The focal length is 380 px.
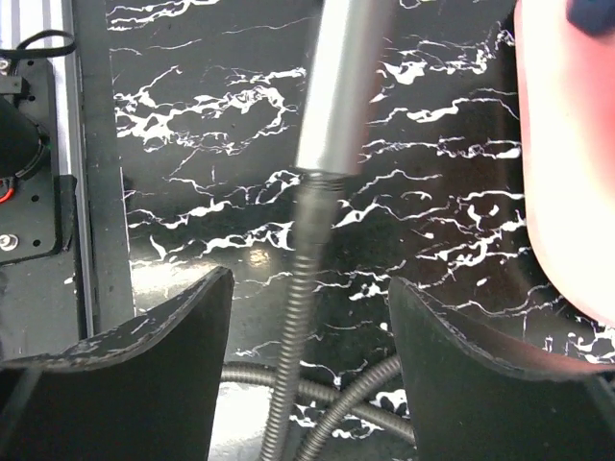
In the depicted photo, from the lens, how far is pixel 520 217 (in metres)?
0.34

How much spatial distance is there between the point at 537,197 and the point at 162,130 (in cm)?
34.1

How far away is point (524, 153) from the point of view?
34.3 centimetres

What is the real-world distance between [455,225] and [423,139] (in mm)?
89

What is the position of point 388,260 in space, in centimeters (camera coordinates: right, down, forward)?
(6.7, 2.3, 32.5)

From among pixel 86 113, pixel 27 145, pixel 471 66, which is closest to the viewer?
pixel 27 145

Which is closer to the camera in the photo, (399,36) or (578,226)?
(578,226)

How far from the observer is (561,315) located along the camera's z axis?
0.32m

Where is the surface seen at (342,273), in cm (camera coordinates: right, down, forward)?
(2.7, 3.3, 32.0)

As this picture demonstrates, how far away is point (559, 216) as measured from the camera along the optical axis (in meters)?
0.32

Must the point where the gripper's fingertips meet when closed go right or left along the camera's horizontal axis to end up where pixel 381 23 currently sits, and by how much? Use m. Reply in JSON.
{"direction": "right", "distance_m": 0.030}

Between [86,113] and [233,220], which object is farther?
[86,113]

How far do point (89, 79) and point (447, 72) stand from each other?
0.36m

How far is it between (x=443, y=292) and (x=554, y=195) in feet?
0.42

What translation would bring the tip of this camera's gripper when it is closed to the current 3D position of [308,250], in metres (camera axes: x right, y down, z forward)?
(0.001, -0.012, 0.030)

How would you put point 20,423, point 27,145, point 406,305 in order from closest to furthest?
point 20,423 → point 406,305 → point 27,145

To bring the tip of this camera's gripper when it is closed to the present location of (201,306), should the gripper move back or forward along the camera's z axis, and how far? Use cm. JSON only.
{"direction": "back", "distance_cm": 3.9}

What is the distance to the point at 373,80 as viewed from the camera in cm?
15.6

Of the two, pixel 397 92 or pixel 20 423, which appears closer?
pixel 20 423

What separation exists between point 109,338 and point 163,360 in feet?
0.05

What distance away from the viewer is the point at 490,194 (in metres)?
0.35

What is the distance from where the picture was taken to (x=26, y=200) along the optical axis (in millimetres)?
313

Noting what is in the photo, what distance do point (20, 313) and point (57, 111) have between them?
0.18 meters

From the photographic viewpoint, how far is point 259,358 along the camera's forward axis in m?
0.30

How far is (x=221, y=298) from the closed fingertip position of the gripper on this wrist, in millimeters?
34

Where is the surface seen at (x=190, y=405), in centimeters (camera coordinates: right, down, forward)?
(-3.2, 4.5, 9.9)

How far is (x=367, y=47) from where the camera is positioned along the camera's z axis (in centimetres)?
14.9
